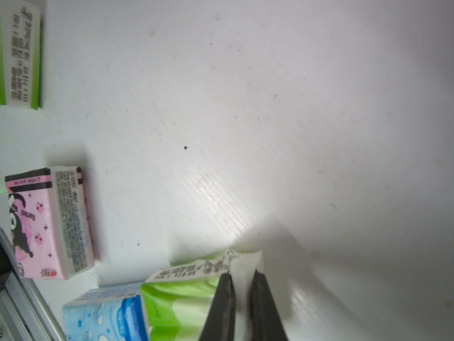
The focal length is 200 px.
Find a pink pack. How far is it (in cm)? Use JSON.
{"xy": [48, 212], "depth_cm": 13.0}
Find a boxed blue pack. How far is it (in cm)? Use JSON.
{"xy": [103, 317], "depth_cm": 11.8}
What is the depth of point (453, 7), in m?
0.075
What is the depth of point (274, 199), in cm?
10.4
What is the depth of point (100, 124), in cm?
14.0
